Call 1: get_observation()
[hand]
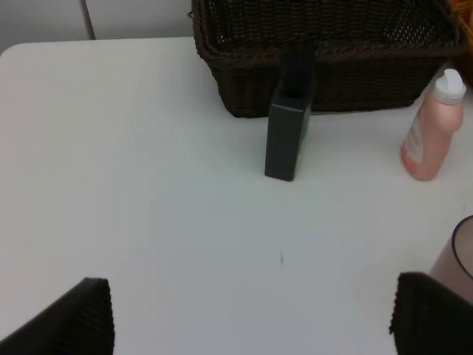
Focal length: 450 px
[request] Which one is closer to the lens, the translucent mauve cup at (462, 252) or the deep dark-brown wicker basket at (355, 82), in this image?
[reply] The translucent mauve cup.
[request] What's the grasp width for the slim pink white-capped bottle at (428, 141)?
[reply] About 1.7 inches.
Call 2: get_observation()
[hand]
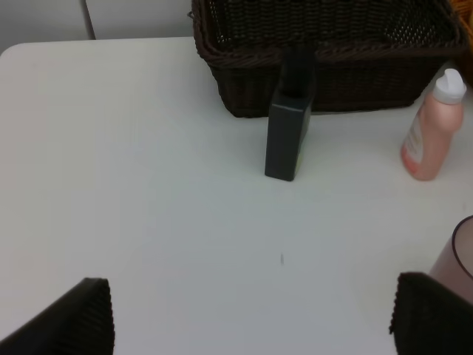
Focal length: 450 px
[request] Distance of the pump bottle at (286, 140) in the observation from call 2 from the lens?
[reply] About 17.1 inches.
